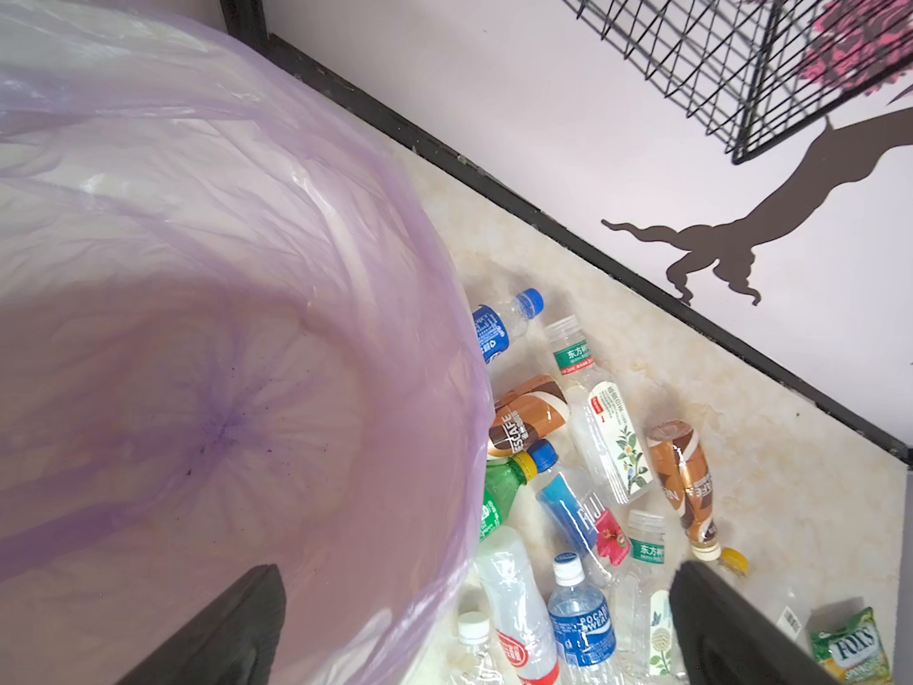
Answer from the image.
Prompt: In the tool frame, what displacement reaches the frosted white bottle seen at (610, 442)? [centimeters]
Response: Right by 15.5 centimeters, down by 19.9 centimeters, forward by 30.6 centimeters

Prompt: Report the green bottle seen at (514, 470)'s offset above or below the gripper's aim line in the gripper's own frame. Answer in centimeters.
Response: Down by 21.4 centimeters

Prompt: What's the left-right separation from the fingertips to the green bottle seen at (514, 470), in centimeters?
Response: Right by 4.7 centimeters

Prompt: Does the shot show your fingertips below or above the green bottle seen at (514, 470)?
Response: Below

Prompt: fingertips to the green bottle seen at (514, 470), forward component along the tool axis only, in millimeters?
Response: 281 millimeters

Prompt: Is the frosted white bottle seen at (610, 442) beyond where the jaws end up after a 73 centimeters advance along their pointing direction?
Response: Nope

